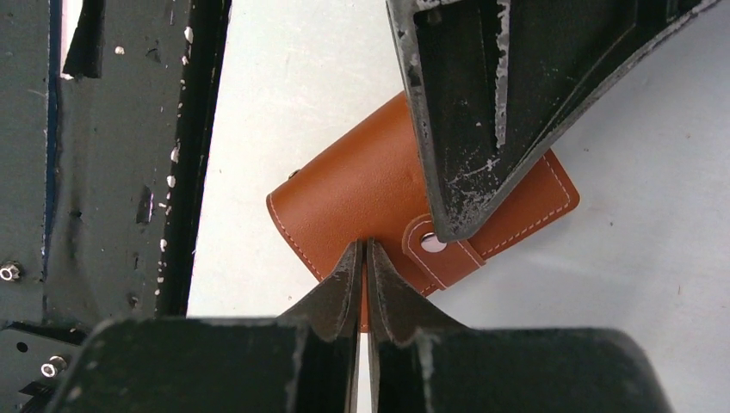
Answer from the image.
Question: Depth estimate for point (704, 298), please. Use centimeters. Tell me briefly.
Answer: 17.0cm.

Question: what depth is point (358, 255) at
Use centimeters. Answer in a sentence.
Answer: It's about 12.3cm away.

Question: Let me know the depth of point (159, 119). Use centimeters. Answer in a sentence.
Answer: It's 17.0cm away.

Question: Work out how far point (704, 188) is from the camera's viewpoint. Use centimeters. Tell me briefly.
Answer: Roughly 15.9cm from the viewpoint.

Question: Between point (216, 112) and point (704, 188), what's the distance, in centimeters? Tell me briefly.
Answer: Close to 21.8cm.

